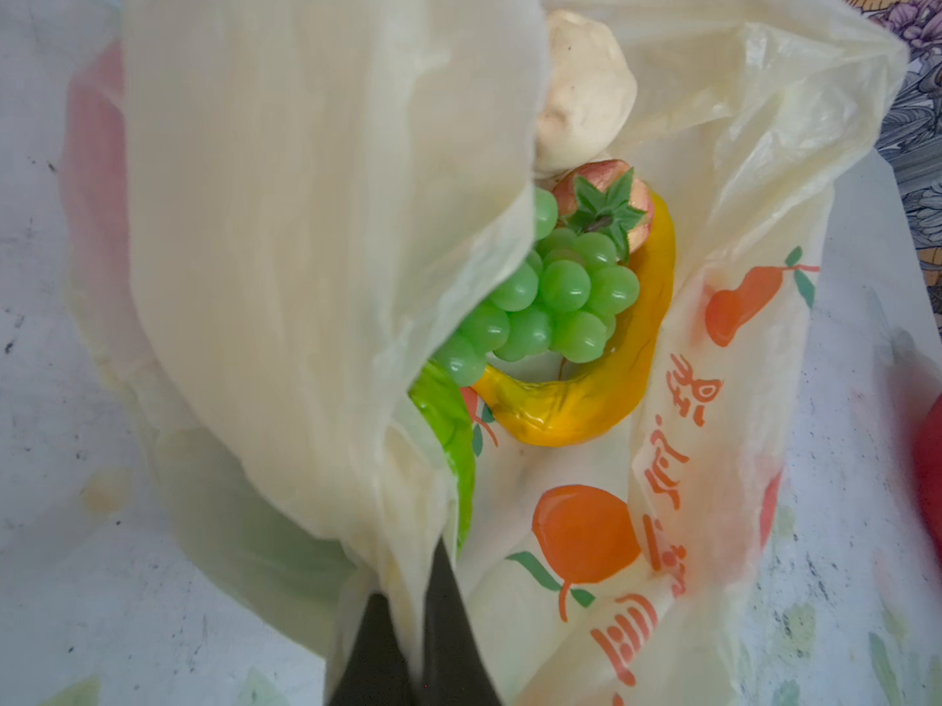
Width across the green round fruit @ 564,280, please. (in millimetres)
The width across the green round fruit @ 564,280 works out to 20 millimetres.

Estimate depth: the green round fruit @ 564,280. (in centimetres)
Looking through the camera, the green round fruit @ 564,280 is about 17.0 centimetres away.

